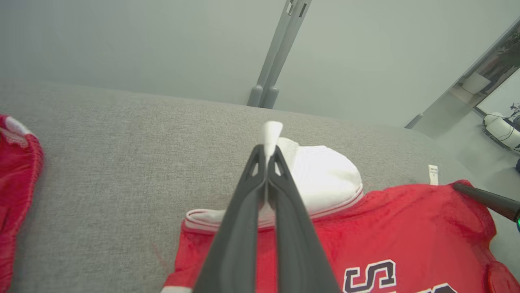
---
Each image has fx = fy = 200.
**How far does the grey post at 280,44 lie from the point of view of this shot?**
21 inches

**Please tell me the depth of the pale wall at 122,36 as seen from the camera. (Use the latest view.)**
17 inches

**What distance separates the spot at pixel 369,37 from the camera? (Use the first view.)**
23 inches

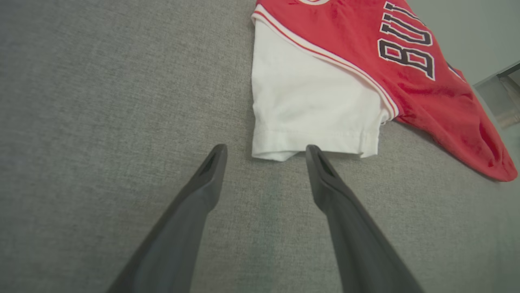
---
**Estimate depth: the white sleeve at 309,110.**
6 inches

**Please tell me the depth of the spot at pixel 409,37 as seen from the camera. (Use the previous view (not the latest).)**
25 inches

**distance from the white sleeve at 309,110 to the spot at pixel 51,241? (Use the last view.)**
6 inches

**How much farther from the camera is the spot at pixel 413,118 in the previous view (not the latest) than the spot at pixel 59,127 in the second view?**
36 inches

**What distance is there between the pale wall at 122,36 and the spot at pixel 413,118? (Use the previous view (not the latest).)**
49 inches

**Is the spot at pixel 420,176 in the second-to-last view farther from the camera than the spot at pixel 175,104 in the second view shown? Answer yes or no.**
Yes

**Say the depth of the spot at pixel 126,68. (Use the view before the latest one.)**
19 inches

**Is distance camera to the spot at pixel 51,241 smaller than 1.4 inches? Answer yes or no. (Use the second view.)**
No

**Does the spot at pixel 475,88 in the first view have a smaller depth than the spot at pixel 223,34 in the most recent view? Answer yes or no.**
No

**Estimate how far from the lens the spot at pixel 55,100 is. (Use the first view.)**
8 inches

